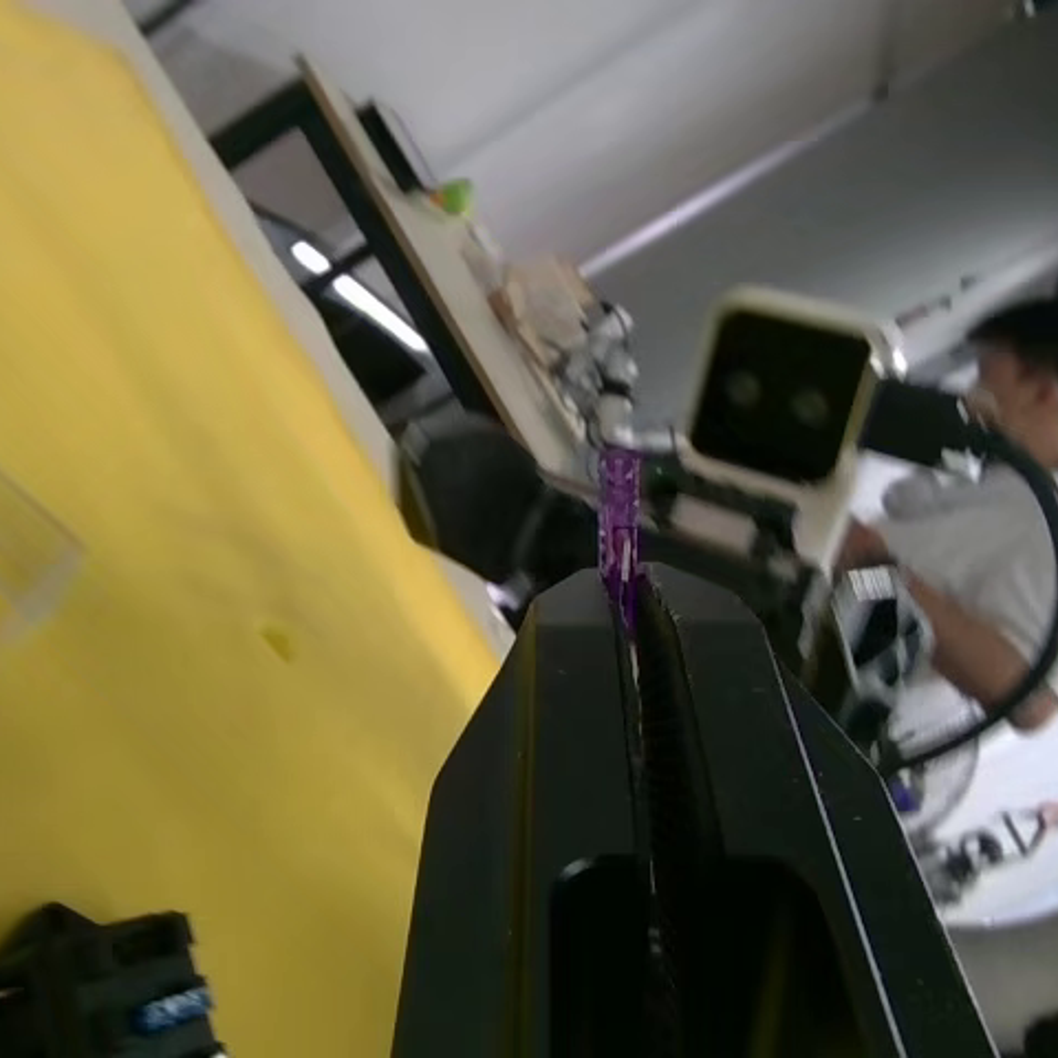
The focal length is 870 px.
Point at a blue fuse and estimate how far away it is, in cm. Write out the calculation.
Location: (162, 1015)
Opposite edges: (133, 1024), (210, 998)
Size in the image = sqrt((210 - 133)^2 + (1024 - 998)^2) = 81 px
True size: about 1.7 cm
Distance from the camera = focal length * true size / size in the image = 870 * 1.7 / 81 = 18.3 cm
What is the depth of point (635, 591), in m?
0.09
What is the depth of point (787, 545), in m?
0.21
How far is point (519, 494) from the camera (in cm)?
22.3
